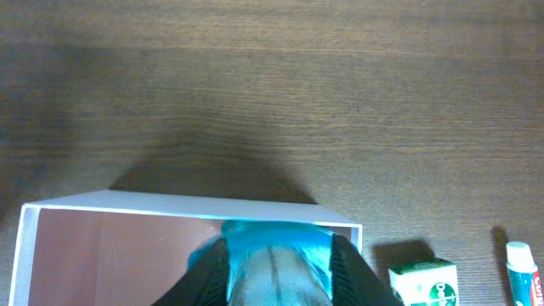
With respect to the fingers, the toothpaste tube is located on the right.
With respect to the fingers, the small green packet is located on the right.
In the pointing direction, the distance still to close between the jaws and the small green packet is 9.9 cm.
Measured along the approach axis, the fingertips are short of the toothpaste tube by 12.1 cm.
